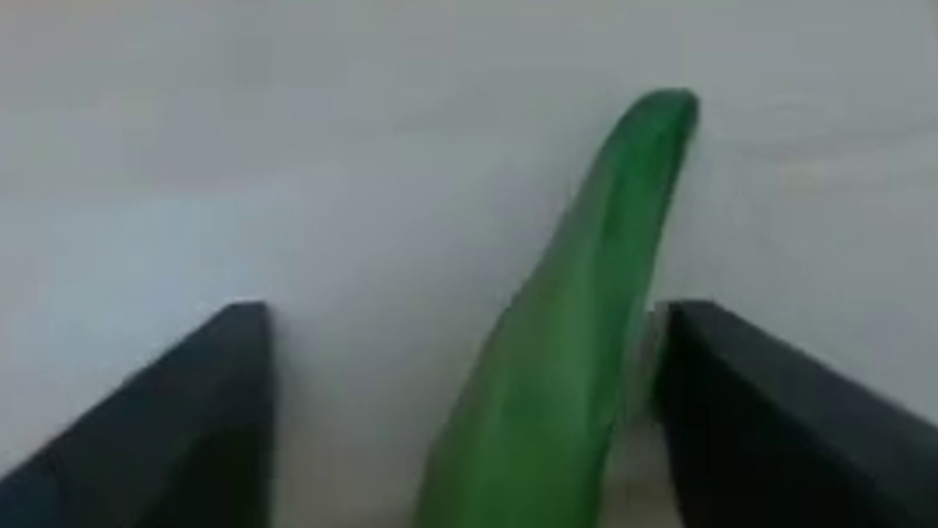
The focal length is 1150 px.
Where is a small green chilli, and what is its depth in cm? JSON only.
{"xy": [558, 386], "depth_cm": 10.2}
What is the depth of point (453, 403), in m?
0.11
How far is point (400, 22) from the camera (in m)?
0.12
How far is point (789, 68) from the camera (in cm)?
11.8
